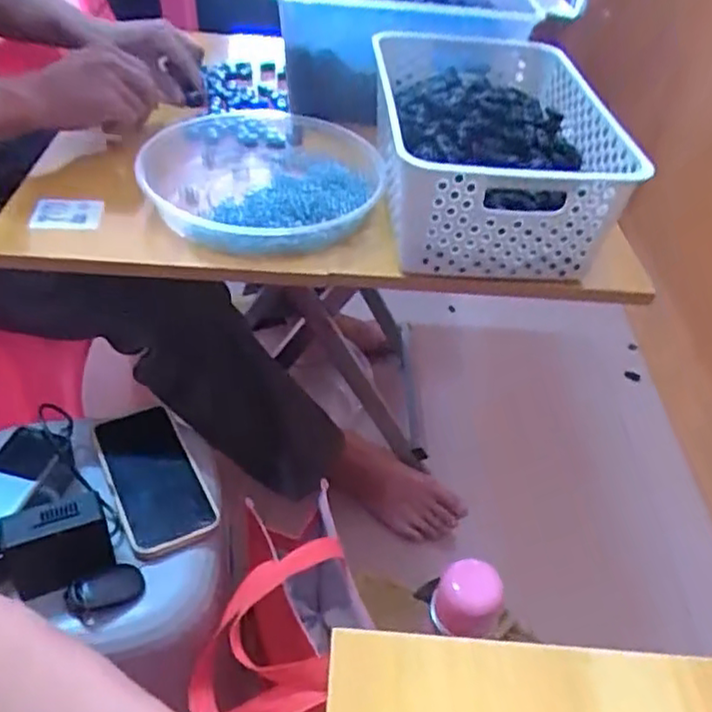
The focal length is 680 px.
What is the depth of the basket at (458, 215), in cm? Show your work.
Edge pixels: (386, 165), (653, 165)
Physical size ≈ 25.7 cm
Size in the image = 653 − 386 = 267 px
Distance from the camera = focal length × physical size / size in the image = 680 × 25.7 / 267 = 65.5 cm
